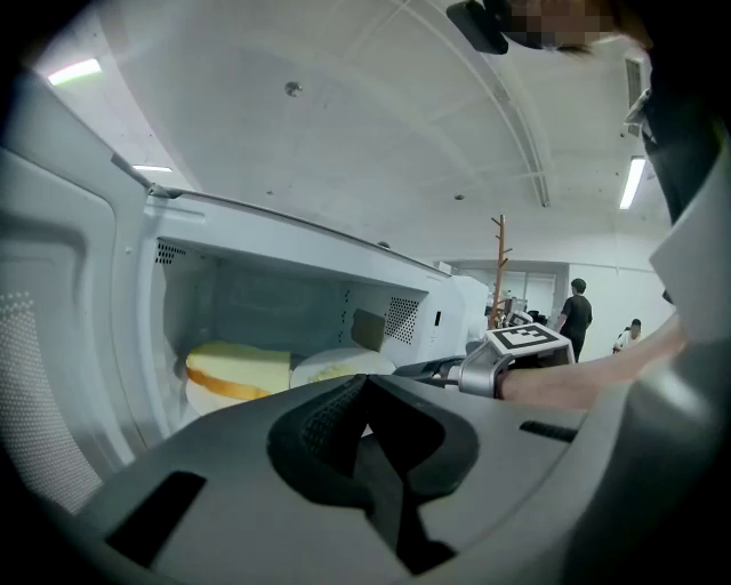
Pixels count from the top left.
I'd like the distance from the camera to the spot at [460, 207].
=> approximately 353.9 centimetres
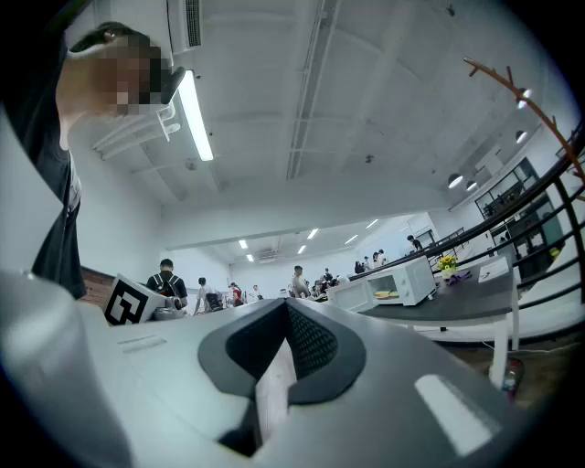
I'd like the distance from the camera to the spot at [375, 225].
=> approximately 497.4 centimetres
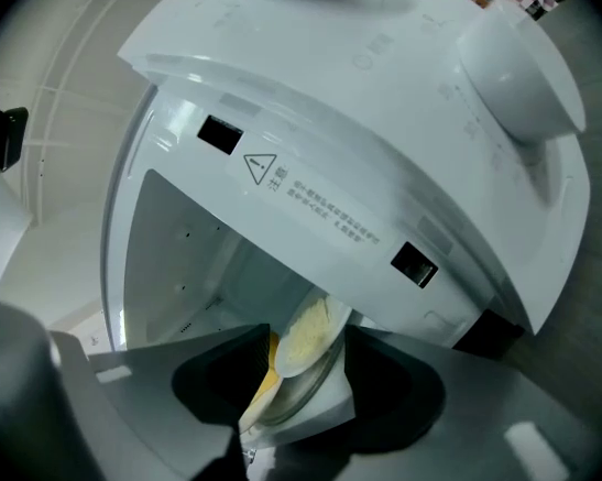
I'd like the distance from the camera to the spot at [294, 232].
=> approximately 6.6 centimetres
